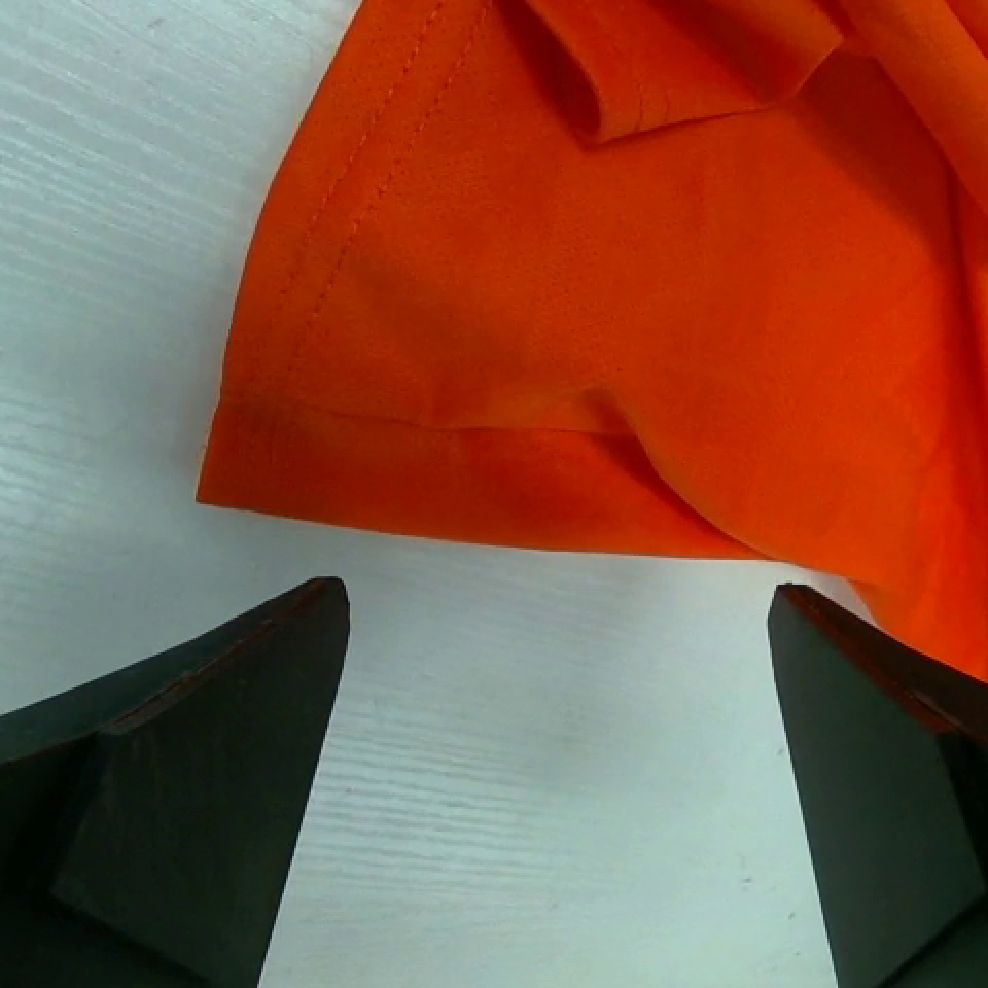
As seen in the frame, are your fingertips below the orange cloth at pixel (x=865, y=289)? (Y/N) Y.
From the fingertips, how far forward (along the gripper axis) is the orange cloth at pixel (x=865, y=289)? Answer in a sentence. In the gripper's forward direction, the gap from the tips to the orange cloth at pixel (x=865, y=289) measures 7.9 cm.
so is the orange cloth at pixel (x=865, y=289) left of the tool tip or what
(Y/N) N
